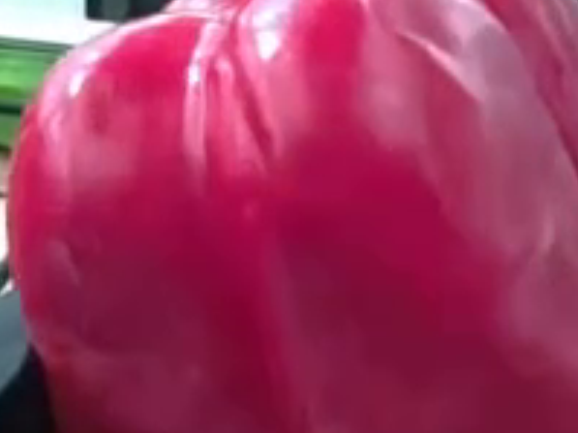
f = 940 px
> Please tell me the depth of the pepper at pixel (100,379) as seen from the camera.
about 79 millimetres
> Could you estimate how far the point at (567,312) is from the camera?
about 75 millimetres
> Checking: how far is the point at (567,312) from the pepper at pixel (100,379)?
about 38 millimetres
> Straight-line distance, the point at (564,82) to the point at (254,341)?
about 38 millimetres
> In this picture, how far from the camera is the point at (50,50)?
about 692 millimetres
